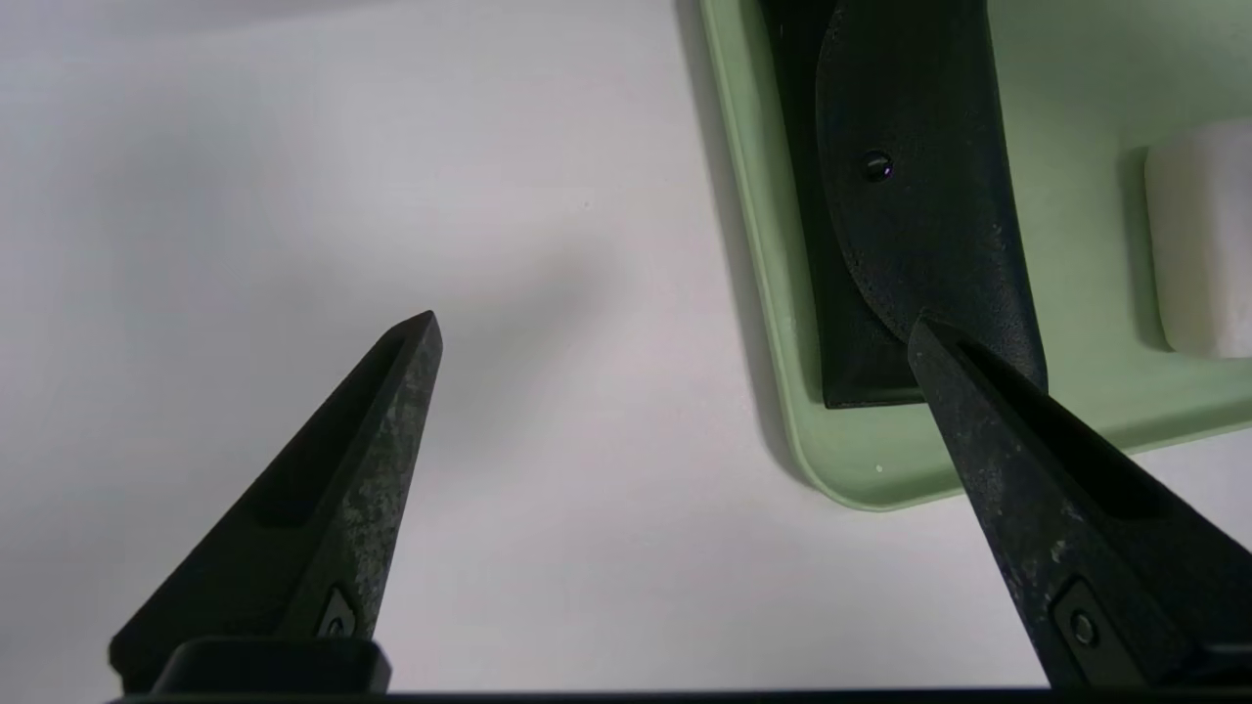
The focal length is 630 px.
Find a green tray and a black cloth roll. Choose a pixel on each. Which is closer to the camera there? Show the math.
Green tray: pixel (881, 470), depth ≈ 24.2 cm
Black cloth roll: pixel (917, 224), depth ≈ 20.8 cm
Compare the depths: 20.8 < 24.2
Closer to the camera: black cloth roll
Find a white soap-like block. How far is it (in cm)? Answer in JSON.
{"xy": [1204, 244], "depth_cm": 22.5}
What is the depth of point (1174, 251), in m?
0.23
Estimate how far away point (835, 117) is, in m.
0.21
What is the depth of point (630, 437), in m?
0.24
